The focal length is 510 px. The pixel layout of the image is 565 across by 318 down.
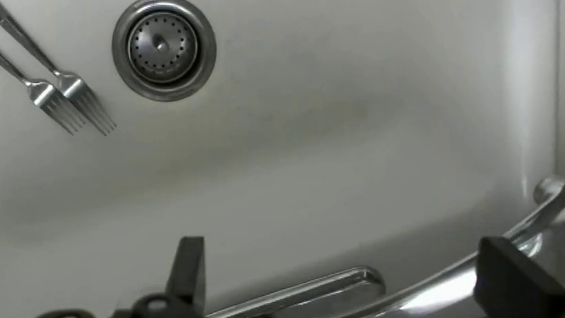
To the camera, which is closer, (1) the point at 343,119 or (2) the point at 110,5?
(2) the point at 110,5

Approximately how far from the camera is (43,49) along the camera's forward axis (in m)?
0.53

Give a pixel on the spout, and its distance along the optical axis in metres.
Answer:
(442,292), 0.333 metres

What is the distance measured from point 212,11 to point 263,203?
22.9 centimetres

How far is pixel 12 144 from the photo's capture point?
537mm

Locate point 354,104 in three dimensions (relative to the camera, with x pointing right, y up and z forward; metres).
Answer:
(0.086, 0.066, 0.632)

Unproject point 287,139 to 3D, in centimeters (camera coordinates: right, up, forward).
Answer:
(0.5, 2.3, 62.7)

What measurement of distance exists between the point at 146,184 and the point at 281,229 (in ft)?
0.57

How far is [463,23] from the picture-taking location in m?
0.51

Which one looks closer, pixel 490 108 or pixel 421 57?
pixel 490 108

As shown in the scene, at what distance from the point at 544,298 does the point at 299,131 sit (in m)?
0.51

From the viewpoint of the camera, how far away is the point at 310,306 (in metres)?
0.47

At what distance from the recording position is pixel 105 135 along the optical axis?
0.57 meters

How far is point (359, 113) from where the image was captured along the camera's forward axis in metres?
0.64

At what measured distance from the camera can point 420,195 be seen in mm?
544

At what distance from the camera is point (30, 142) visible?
0.54m

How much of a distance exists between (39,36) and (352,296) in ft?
1.36
